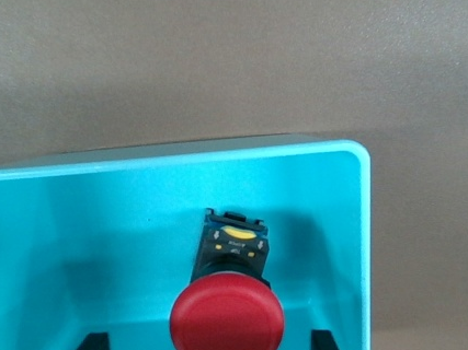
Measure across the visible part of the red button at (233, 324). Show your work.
True size: about 3.7 cm
Opposite edges: (170, 324), (283, 324)
Size in the image = 283 - 170 = 113 px
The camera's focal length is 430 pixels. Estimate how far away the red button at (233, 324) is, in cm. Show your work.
Distance from the camera = focal length * true size / size in the image = 430 * 3.7 / 113 = 14.1 cm
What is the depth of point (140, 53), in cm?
18.8
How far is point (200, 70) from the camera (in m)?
0.191
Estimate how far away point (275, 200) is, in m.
0.207
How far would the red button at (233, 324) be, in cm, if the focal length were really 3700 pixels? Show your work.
Distance from the camera = focal length * true size / size in the image = 3700 * 3.7 / 113 = 121.2 cm
